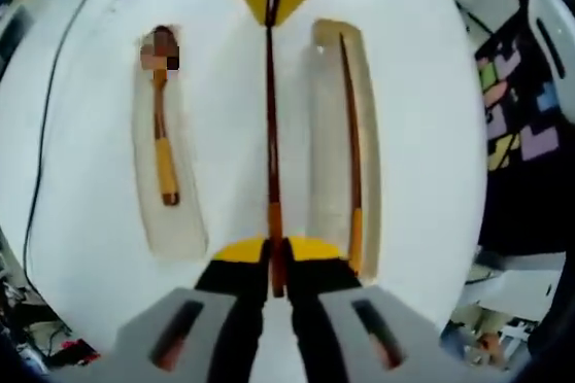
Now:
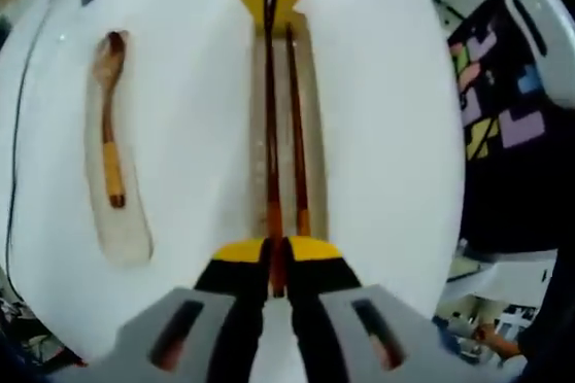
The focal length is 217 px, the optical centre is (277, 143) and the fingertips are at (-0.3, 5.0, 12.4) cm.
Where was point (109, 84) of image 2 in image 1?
[161, 79]
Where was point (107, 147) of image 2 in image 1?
[160, 143]
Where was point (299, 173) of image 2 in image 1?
[355, 175]
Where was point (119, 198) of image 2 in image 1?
[172, 196]
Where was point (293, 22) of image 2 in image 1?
[345, 31]
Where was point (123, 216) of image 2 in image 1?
[175, 214]
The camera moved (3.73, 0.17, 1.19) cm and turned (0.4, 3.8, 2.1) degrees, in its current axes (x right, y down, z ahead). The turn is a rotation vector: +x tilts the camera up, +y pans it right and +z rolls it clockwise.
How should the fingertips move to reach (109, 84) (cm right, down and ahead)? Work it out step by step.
In image 1: (161, 79)
Lens distortion: too large to triangulate
Estimated depth ≈ 15.7 cm
Right of the camera ≈ -16.3 cm
Down from the camera ≈ -5.7 cm
Offset = (right, down, depth) − fingertips = (-16.3, -5.7, 15.7) − (-0.3, 5.0, 12.4) = (-16.0, -10.7, 3.3) cm
Between the fingers? no
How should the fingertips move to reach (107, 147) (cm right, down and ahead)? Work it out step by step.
In image 1: (160, 143)
Lens distortion: too large to triangulate
Estimated depth ≈ 14.1 cm
Right of the camera ≈ -14.4 cm
Down from the camera ≈ 0.4 cm
Offset = (right, down, depth) − fingertips = (-14.4, 0.4, 14.1) − (-0.3, 5.0, 12.4) = (-14.1, -4.6, 1.7) cm
Between the fingers? no
